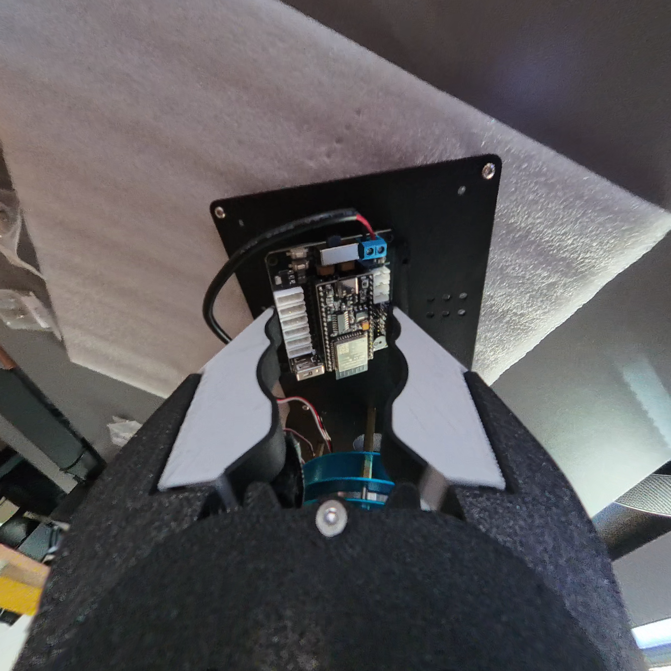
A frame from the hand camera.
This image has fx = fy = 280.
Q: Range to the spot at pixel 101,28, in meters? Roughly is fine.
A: I'd say 0.11 meters.
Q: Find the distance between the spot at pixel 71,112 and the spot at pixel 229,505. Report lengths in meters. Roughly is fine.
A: Approximately 0.19 meters.
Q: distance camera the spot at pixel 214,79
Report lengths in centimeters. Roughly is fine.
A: I'd say 12 centimeters.
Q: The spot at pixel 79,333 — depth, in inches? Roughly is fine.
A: It's roughly 9 inches from the lens.
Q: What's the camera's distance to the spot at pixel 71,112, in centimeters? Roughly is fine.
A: Depth: 13 centimeters.
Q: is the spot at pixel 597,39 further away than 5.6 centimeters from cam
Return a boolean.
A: true
